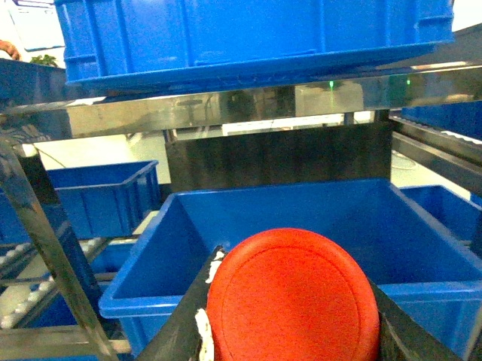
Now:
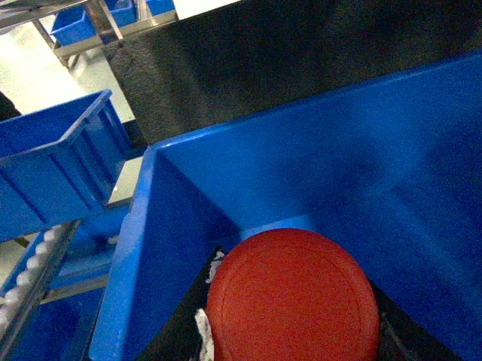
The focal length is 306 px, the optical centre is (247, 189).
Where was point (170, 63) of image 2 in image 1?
[194, 156]
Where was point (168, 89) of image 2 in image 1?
[189, 167]
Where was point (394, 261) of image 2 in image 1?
hidden
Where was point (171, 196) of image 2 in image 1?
[176, 220]
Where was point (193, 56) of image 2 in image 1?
[205, 155]
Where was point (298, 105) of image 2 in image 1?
[253, 188]
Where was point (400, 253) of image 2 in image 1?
hidden
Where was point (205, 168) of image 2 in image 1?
[198, 211]
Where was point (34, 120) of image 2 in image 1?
[103, 168]
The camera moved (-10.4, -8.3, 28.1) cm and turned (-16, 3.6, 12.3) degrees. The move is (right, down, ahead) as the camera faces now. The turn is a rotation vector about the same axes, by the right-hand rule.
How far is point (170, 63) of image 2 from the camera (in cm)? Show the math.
In image 1: (194, 156)
Lens distortion: small
With the camera's turn undone = (194, 156) rotated by (16, -3.6, -12.3) degrees = (154, 80)
Shift in y = 80 − 63 = 17 px
Pixels from centre = 80 − 189 = -109 px
Depth = (focal length × move down − pixels from centre × move ahead) / shift = (306 × (-8.3) − (-109) × 28.1) / 17 = (-2539.8 − (-3062.9)) / 17 = 523.1 / 17 = 30.8 cm
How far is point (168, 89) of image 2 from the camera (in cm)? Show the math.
In image 1: (189, 167)
Lens distortion: small
With the camera's turn undone = (189, 167) rotated by (16, -3.6, -12.3) degrees = (152, 93)
Shift in x = 152 − 168 = -16 px
Pixels from centre = 152 − 247 = -95 px
Depth = (focal length × move right − pixels from centre × move ahead) / shift = (306 × (-10.4) − (-95) × 28.1) / (-16) = (-3182.4 − (-2669.5)) / (-16) = -512.9 / (-16) = 32.1 cm
